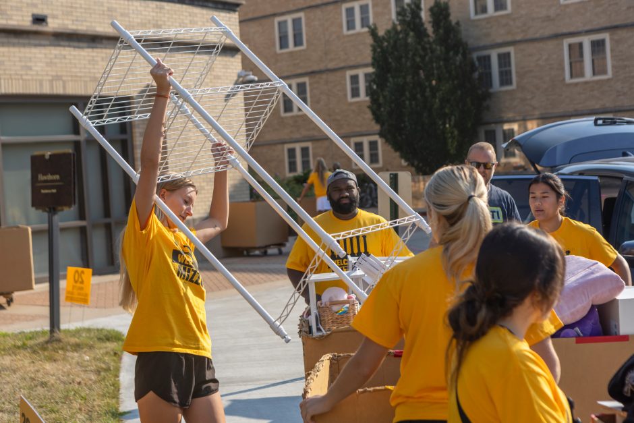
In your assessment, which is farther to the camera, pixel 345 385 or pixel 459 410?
pixel 345 385

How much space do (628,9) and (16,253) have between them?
3575 cm

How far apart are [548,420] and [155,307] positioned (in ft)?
11.3

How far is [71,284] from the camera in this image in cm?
1589

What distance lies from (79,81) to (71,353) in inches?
510

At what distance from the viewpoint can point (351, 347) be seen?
6.98 metres

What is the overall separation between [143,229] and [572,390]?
204cm

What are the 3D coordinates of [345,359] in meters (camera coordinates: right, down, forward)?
(0.12, 0.61, 6.13)

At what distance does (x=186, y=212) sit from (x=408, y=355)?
2.66m

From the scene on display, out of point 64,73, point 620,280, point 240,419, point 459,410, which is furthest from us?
point 64,73

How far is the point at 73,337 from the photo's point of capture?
16.3m

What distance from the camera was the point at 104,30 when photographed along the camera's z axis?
27966 millimetres

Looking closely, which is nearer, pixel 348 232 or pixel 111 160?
pixel 348 232

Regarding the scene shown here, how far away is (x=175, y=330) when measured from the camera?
6756 millimetres

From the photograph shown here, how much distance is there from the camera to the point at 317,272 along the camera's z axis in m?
10.0

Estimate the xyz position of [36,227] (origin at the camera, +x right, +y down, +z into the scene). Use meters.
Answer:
(-5.06, 0.28, 26.67)

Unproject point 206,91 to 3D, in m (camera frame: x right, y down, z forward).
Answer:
(-0.58, -0.64, 7.85)

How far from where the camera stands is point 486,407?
146 inches

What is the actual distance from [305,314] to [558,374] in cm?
330

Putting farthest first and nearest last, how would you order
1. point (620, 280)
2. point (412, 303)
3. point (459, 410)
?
point (620, 280), point (412, 303), point (459, 410)

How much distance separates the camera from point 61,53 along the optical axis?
26.8 metres

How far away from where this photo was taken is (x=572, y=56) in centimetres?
5536

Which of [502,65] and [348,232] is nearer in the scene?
[348,232]
